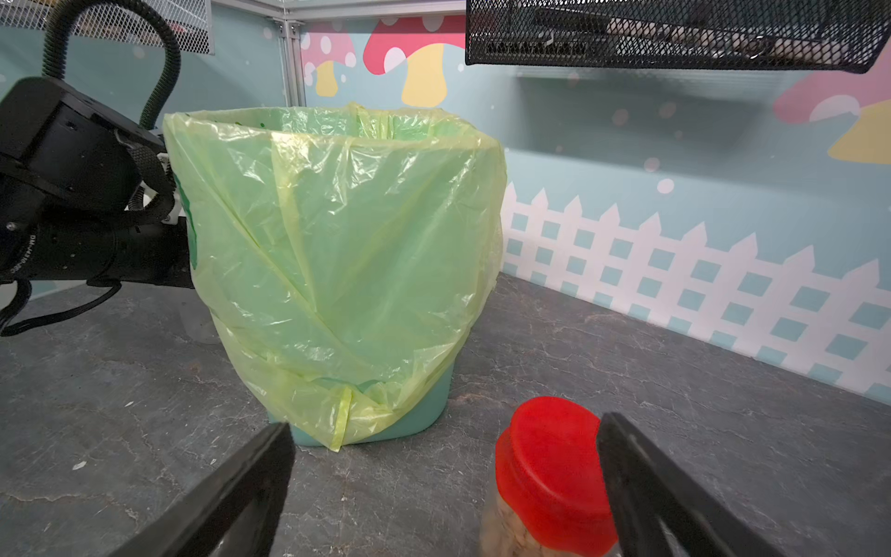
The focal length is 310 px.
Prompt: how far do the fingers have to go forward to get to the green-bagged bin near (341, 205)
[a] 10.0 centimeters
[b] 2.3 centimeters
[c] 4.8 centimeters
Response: a

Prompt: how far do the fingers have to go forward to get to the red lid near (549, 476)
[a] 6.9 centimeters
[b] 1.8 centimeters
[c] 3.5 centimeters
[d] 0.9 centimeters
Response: c

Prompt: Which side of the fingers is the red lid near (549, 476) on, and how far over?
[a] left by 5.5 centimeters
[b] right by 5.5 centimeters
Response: b

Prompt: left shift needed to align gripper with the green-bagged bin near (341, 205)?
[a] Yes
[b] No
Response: a

